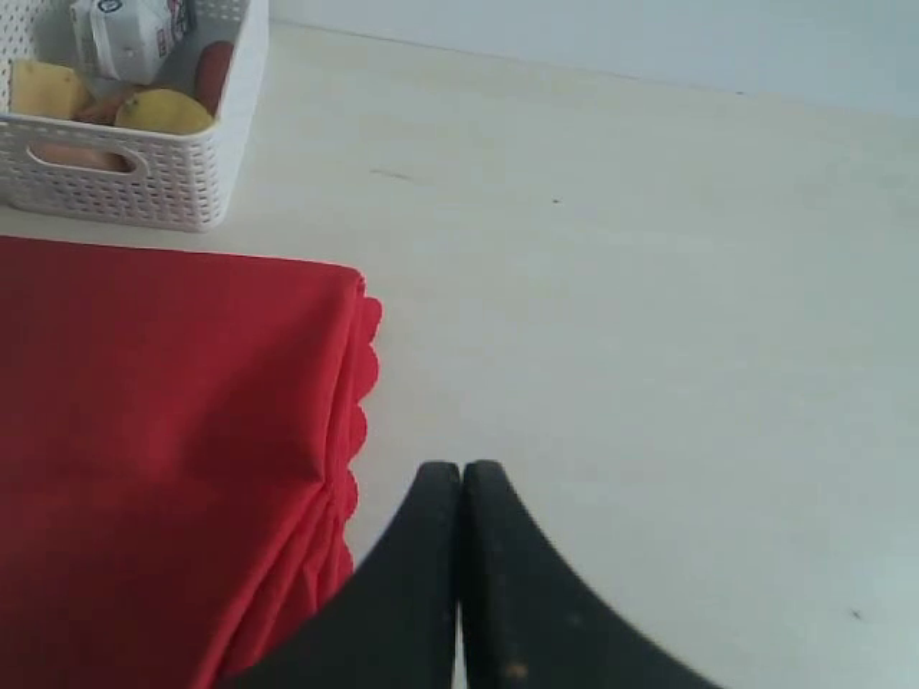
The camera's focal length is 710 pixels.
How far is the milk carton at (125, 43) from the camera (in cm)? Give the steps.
Physical size ≈ 6.5 cm
Endpoints: (76, 43), (178, 43)
Size in the image = 178 − 76 = 102 px
Depth = focal length × physical size / size in the image = 710 × 6.5 / 102 = 45.2 cm
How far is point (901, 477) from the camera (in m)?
0.434
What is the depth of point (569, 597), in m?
0.077
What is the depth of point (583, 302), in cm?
47.2
